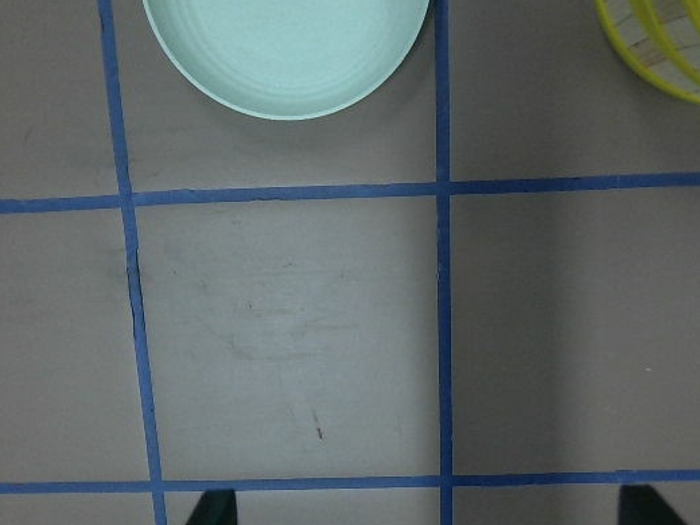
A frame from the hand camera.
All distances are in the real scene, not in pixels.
* **distance between the point at (563, 435) and the point at (311, 177):** 11.3 inches.
* **empty pale-green plate (x, y):** (284, 20)
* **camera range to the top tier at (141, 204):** No top tier in view.
